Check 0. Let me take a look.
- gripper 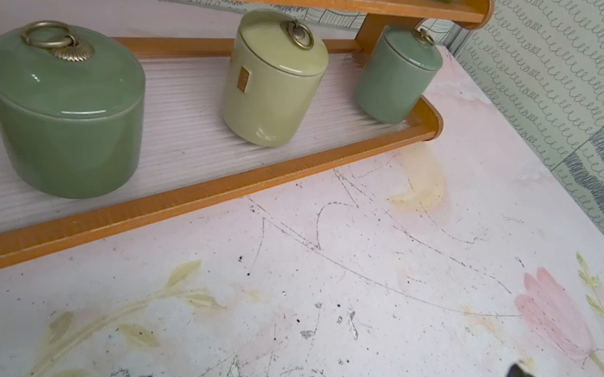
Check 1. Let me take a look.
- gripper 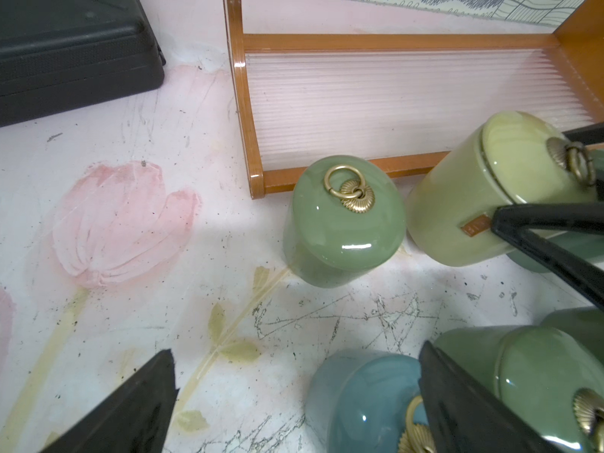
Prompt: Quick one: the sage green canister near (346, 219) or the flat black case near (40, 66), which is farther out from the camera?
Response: The flat black case.

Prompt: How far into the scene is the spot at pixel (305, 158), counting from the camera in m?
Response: 0.257 m.

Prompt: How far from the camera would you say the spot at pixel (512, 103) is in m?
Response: 0.339 m.

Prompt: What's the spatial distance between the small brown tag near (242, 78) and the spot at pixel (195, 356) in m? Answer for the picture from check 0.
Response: 0.199 m.

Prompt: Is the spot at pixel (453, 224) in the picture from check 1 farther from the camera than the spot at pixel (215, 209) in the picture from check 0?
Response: No.

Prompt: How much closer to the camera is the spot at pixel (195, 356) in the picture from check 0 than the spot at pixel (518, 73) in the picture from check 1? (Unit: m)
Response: 0.125 m.

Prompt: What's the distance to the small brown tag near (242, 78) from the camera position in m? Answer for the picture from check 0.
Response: 0.305 m.

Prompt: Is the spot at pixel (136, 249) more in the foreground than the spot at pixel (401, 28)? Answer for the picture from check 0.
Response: Yes.

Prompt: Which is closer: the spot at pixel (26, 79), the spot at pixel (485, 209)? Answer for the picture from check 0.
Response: The spot at pixel (26, 79).

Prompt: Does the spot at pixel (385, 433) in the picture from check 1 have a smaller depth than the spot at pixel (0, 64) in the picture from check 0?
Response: Yes.

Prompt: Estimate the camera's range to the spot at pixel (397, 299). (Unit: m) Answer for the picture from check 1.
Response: 0.225 m.

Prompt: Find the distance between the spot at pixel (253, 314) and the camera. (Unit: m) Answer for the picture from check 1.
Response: 0.202 m.

